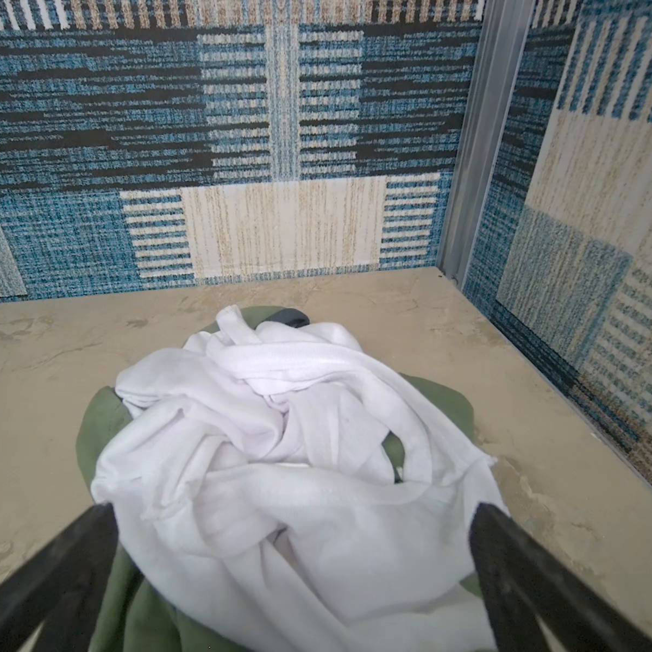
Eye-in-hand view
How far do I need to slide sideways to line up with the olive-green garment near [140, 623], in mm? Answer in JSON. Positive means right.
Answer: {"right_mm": -56}
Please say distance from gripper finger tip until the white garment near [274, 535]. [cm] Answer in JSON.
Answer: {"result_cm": 5.8}
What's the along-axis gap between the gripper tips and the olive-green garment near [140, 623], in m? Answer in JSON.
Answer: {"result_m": 0.015}
